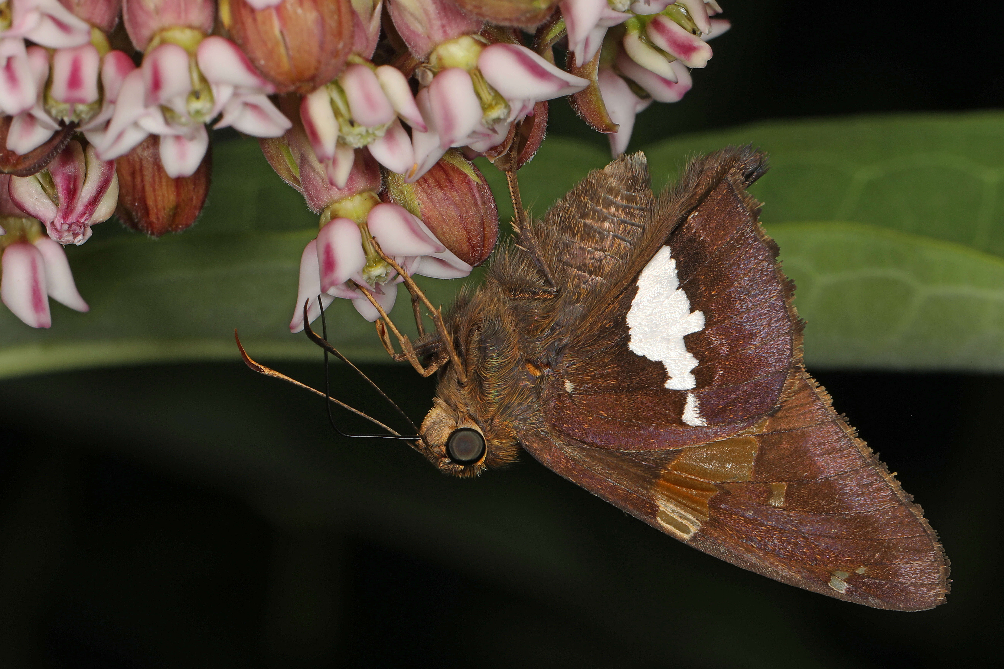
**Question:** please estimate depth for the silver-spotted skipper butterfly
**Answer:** around 0.08 meters

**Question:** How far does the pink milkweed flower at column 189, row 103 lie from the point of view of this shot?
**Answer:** around 0.06 meters

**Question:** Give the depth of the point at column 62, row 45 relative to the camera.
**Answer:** around 0.06 meters

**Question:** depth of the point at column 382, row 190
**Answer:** around 0.07 meters

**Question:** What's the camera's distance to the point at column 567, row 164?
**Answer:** around 0.09 meters

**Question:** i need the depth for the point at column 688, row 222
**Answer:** around 0.08 meters

